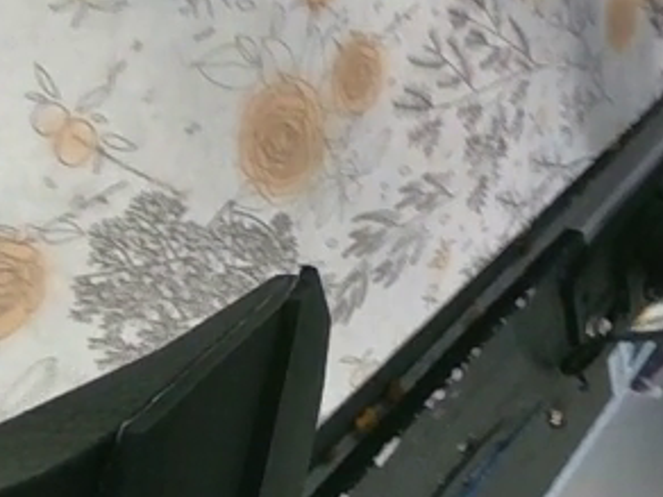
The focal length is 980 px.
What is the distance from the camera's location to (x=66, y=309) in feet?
0.934

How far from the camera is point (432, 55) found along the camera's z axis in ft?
1.274

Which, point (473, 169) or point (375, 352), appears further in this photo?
point (473, 169)

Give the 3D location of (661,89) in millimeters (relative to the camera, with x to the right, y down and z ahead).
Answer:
(199, -95, 563)

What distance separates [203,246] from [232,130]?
0.122 feet

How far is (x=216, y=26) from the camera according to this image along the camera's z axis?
1.000 ft

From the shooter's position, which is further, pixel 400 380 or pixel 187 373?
pixel 400 380

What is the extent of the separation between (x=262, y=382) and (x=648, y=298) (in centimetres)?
48.1

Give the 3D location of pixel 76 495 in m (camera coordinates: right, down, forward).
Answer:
(-0.018, 0.018, 0.079)

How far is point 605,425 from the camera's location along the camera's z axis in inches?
22.37

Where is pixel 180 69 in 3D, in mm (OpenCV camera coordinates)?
(-43, -53, 297)

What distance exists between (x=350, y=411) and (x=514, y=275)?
122mm

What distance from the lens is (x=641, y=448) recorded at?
62.3 cm

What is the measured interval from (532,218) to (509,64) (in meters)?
0.080

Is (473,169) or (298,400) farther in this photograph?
(473,169)

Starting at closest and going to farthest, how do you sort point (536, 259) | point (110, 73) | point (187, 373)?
point (187, 373)
point (110, 73)
point (536, 259)

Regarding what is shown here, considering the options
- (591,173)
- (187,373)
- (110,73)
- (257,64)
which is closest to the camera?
(187,373)

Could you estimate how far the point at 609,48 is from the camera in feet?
1.662

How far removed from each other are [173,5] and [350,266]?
0.402 ft

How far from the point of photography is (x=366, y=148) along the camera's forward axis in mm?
367

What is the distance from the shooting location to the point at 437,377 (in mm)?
431

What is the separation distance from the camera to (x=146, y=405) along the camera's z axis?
0.099 meters

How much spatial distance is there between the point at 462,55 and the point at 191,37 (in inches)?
5.56
